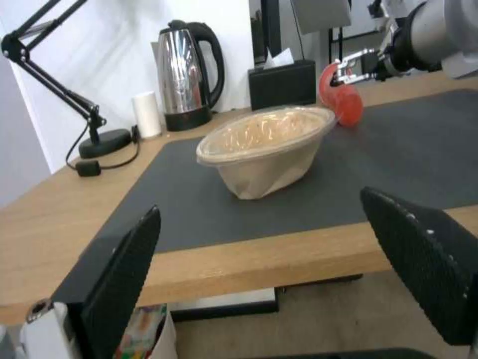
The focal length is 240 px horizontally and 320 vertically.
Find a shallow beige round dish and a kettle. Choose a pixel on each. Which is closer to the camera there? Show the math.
Shallow beige round dish: pixel (261, 151), depth ≈ 27.8 cm
Kettle: pixel (188, 98), depth ≈ 71.0 cm
Comparison: 27.8 < 71.0
Closer: shallow beige round dish
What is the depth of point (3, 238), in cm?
38.9
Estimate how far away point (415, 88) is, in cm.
68.4
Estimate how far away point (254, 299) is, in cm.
116.7
